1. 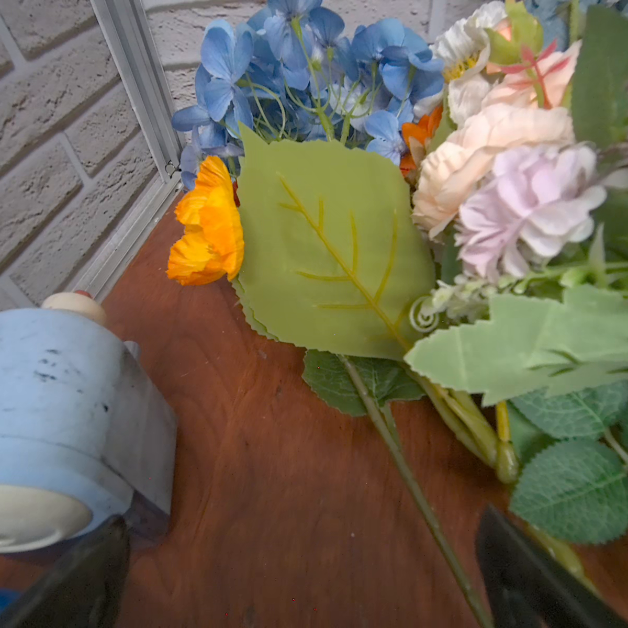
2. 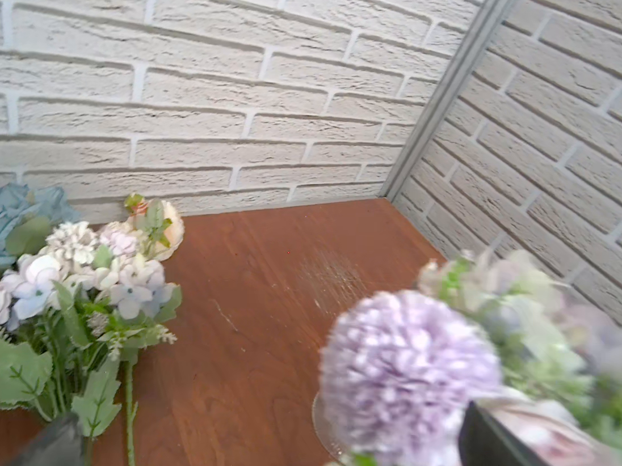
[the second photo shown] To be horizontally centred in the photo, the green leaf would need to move right.
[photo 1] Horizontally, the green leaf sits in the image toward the right.
